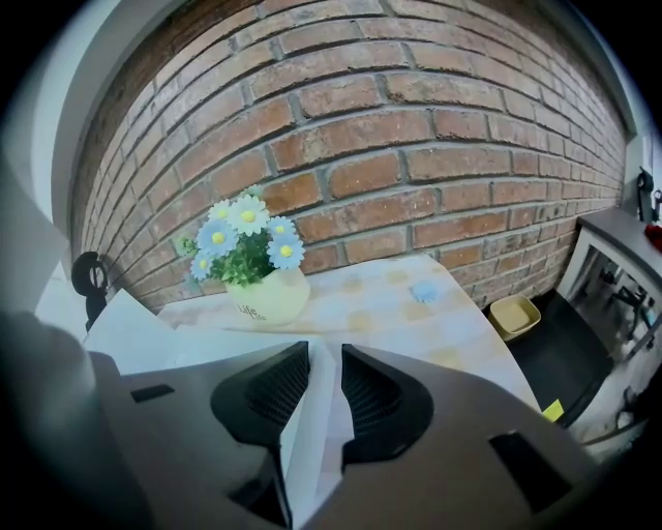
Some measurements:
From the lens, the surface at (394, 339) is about 15.6 centimeters away.
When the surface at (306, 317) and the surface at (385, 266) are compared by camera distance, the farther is the surface at (385, 266).
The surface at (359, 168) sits 20.1 centimeters from the camera.
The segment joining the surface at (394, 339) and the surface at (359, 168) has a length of 22.8 centimeters.
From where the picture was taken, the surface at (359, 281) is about 24.8 centimeters away.
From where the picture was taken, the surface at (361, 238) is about 25.9 centimeters away.
